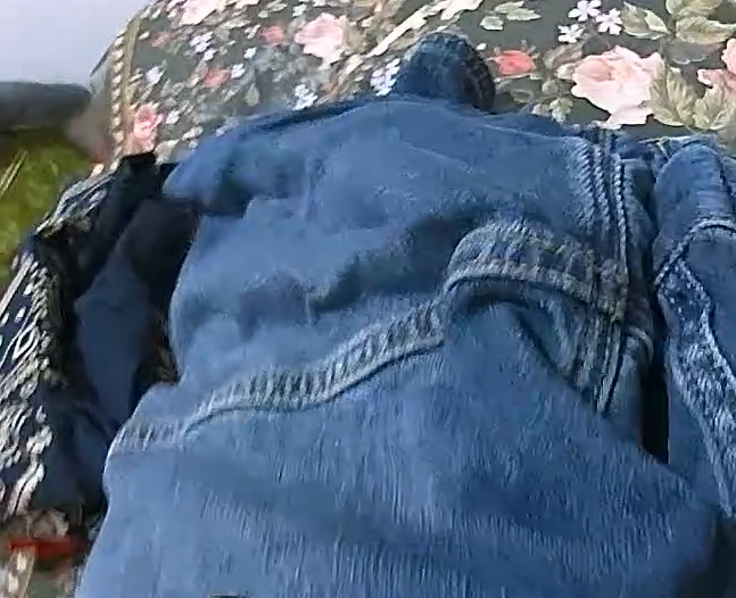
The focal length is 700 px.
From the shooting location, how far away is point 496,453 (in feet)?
0.378

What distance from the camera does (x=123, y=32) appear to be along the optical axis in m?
0.727

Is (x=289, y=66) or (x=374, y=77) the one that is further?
(x=289, y=66)

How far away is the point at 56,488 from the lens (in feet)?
1.170

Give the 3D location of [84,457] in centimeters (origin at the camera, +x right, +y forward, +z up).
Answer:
(-15.3, 34.6, -7.8)

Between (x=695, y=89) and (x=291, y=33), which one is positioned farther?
(x=291, y=33)

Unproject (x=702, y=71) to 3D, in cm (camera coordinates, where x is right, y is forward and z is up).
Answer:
(13.7, 26.6, 10.4)

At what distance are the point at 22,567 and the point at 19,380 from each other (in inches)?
6.77

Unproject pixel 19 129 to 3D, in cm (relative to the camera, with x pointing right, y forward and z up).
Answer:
(-91.4, 165.0, 47.7)

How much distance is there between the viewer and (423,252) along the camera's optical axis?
16.4cm

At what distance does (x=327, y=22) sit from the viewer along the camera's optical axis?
582 mm

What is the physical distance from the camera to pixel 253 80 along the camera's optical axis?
59.6 cm

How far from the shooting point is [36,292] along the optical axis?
0.381m

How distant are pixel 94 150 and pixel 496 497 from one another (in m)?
1.985

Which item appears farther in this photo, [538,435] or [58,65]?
[58,65]

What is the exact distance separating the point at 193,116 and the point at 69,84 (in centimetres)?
133.3

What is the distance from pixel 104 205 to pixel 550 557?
15.42 inches

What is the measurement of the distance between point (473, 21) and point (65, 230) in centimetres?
26.6

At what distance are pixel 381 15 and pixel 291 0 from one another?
0.134m

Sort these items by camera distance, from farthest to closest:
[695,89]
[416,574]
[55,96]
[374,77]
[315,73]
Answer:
[55,96], [315,73], [374,77], [695,89], [416,574]

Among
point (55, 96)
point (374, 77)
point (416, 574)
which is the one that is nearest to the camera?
point (416, 574)

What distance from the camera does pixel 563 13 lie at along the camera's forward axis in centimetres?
31.6

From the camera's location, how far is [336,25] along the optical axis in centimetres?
57.8
